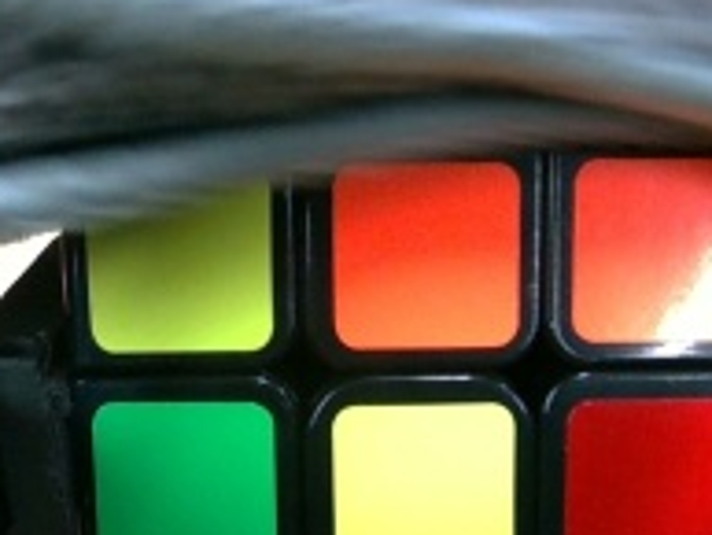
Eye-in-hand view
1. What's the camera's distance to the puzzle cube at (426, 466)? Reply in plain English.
0.077 metres or so.
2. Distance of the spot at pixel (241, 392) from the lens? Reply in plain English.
Approximately 0.076 metres.
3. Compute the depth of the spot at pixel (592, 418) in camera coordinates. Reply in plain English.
The spot at pixel (592, 418) sits about 0.077 metres away.
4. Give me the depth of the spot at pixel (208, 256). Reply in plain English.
Somewhere near 0.076 metres.
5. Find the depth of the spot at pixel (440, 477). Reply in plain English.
Maybe 0.077 metres.
